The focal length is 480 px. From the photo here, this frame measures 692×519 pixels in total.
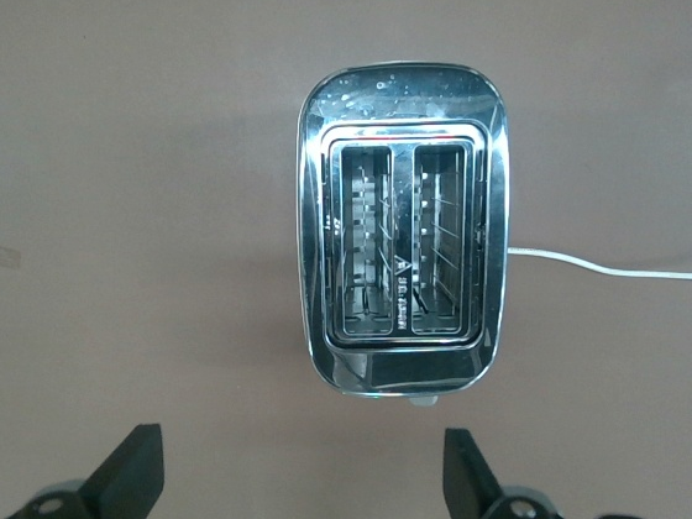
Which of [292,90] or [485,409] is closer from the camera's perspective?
[292,90]

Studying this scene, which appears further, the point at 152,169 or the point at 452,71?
the point at 152,169

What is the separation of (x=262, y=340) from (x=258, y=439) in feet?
0.41

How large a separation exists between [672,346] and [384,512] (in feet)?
1.30

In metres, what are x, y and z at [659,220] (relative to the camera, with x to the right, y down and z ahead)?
(0.345, -0.043, 0.528)

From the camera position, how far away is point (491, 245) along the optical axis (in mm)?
354

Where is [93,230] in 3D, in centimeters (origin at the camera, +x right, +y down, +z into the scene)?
(-28.4, -3.3, 53.1)

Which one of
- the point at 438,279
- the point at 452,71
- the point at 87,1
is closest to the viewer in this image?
the point at 452,71

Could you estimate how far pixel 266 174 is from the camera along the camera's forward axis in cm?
52.2

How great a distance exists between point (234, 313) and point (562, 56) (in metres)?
0.45

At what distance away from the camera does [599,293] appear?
0.54 m

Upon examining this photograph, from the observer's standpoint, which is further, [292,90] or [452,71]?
[292,90]

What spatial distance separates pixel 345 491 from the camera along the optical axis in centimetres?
58.5

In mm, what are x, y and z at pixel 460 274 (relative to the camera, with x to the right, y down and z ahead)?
(87, 12, 367)

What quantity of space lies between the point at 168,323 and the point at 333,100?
345 millimetres

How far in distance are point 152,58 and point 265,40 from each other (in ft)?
0.40

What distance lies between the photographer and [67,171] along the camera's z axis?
520mm

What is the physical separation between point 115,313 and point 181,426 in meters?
0.16

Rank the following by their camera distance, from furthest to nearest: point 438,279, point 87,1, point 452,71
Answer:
point 87,1 → point 438,279 → point 452,71

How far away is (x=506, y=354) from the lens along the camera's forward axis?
55.5 cm

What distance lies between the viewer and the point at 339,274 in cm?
35.8

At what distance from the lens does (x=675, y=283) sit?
0.54 meters

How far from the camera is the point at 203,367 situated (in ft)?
1.83
